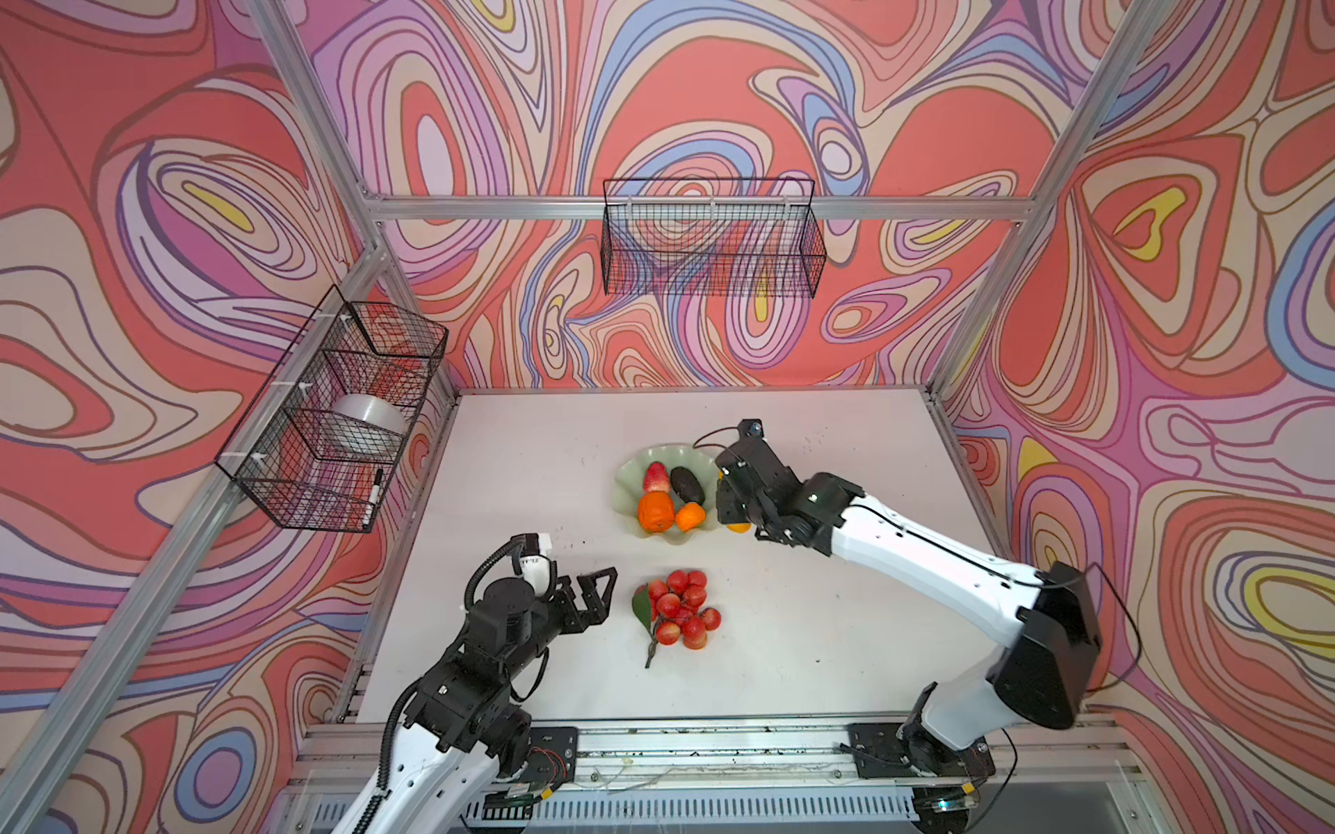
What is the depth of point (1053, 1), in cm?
73.0
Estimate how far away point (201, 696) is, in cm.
60.2
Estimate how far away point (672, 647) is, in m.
0.822
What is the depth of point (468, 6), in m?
0.730
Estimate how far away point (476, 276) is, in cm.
104.5
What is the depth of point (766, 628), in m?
0.870
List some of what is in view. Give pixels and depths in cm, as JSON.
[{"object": "red lychee bunch with leaf", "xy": [673, 609], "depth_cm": 82.5}, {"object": "green circuit board", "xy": [499, 804], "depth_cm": 72.1}, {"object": "silver tape roll", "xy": [361, 415], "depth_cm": 75.5}]
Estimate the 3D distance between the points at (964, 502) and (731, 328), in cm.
60.9
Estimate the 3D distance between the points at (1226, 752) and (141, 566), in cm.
126.2
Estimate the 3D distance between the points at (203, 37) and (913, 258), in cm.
114.5
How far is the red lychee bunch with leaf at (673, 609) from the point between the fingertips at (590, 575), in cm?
15.3
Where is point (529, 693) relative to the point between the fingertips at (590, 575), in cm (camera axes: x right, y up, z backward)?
-5.6, -11.3, 13.0
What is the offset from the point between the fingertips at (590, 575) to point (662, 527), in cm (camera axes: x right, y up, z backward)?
10.6, 4.1, -19.0
